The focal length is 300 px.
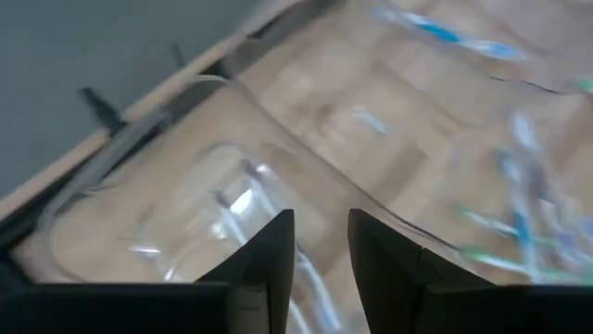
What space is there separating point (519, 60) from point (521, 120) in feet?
0.292

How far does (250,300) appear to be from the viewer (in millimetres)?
41

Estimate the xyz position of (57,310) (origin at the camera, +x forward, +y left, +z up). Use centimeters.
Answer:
(3.4, 2.8, -1.6)

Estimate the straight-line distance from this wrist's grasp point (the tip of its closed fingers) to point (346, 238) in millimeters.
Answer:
211

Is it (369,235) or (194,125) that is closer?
(369,235)

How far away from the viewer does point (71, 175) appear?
27.6 cm

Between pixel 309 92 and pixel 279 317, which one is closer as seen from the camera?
pixel 279 317

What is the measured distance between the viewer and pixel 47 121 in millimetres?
299

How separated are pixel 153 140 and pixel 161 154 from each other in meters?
0.017

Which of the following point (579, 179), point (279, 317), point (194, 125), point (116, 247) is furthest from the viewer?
point (579, 179)

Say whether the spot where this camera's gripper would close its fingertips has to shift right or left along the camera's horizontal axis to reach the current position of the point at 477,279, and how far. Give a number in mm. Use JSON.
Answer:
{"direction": "right", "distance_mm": 26}

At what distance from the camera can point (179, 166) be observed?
30.8cm

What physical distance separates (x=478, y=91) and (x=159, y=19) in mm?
396

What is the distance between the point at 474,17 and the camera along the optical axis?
0.402m

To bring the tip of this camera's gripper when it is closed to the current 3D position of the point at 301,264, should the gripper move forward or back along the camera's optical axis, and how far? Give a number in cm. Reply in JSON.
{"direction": "forward", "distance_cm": 19.0}

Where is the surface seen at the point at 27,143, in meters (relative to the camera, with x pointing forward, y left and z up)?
(0.288, 0.263, 0.026)

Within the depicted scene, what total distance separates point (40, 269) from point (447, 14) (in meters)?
0.543

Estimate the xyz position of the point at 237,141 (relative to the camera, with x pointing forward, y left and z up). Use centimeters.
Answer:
(32.2, 6.5, 3.0)

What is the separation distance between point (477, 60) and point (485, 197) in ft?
0.587

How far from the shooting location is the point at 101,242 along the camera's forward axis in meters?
0.282

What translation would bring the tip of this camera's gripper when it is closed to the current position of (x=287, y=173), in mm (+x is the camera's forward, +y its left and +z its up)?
(211, 21, 15)

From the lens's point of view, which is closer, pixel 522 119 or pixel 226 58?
pixel 226 58

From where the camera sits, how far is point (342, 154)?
333 mm

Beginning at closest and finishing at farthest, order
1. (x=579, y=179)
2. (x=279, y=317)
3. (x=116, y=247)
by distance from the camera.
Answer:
(x=279, y=317) < (x=116, y=247) < (x=579, y=179)

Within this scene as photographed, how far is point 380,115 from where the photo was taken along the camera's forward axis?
350 millimetres

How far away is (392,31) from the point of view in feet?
1.247

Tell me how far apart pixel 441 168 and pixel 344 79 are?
0.153m
